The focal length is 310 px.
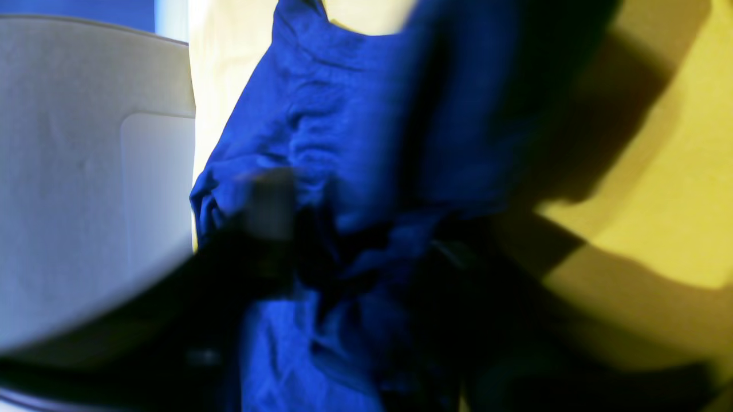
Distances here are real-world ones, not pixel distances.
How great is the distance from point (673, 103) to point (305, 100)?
0.125 meters

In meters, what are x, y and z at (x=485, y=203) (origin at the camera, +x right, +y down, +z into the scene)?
(0.033, -0.001, 0.088)

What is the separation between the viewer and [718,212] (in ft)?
0.219

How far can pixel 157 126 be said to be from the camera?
1.536 ft

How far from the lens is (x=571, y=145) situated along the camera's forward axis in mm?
78

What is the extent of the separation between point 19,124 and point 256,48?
407 millimetres

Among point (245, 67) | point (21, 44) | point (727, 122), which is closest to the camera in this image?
point (727, 122)

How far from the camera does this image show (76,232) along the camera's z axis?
1.491ft

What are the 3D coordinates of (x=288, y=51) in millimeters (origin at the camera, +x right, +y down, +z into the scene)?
(-38, -75, 151)

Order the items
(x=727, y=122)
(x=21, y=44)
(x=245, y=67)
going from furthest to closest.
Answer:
(x=21, y=44) → (x=245, y=67) → (x=727, y=122)

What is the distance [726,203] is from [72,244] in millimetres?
644

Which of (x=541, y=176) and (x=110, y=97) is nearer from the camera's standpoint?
(x=541, y=176)

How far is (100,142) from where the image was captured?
44.2cm

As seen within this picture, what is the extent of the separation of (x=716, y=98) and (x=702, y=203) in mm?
23

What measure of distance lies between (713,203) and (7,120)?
24.97 inches

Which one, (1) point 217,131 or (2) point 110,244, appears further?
(2) point 110,244

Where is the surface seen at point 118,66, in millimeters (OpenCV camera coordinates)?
(-345, -195, 432)

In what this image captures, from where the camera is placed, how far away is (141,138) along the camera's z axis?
0.463 meters

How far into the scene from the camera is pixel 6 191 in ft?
1.332

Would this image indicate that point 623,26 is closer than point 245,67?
Yes

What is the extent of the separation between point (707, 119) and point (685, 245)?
0.028m

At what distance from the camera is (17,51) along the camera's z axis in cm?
38.1

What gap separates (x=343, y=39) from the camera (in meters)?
0.128
